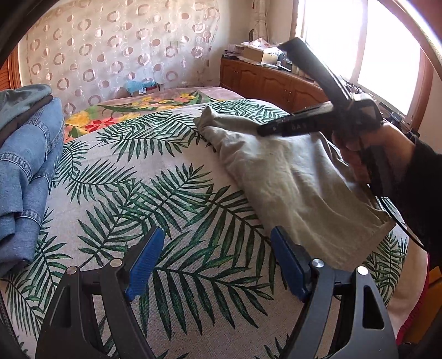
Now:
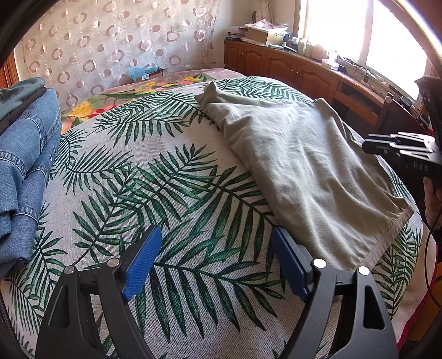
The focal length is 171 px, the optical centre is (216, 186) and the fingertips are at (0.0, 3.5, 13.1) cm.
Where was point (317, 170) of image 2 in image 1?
[302, 188]
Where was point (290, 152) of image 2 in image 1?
[278, 172]
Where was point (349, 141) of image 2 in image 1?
[334, 161]
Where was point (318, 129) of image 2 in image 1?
[306, 152]
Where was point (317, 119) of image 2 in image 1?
[305, 142]
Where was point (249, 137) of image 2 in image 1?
[242, 160]
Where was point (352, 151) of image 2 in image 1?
[336, 170]
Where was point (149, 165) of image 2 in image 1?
[152, 182]
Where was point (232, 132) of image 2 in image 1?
[227, 155]
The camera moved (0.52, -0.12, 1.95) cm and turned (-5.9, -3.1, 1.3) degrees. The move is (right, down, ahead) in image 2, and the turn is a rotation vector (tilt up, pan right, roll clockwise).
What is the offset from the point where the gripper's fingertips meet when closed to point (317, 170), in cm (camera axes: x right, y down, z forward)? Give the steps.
Match in image 1: (302, 188)
Lens distortion: too large to triangulate
Depth by eye ≈ 14.4 cm
Right of the camera ≈ 9.7 cm
Down from the camera ≈ -1.5 cm
Offset = (right, down, depth) - fingertips = (9.7, -1.5, 14.4) - (0.0, 3.5, 13.1) = (9.7, -5.0, 1.3) cm
Between the fingers? no
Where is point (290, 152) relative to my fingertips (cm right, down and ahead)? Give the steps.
Match in image 1: (278, 172)
Lens distortion: small
Without the rotation = (278, 172) rotated by (5.9, 3.1, -1.3) degrees = (289, 152)
Parallax in x = 289 - 290 = -1 px, too small to triangulate
Depth by eye ≈ 14.6 cm
Right of the camera ≈ 6.8 cm
Down from the camera ≈ -3.1 cm
Offset = (right, down, depth) - fingertips = (6.8, -3.1, 14.6) - (0.0, 3.5, 13.1) = (6.8, -6.6, 1.5) cm
Between the fingers? no
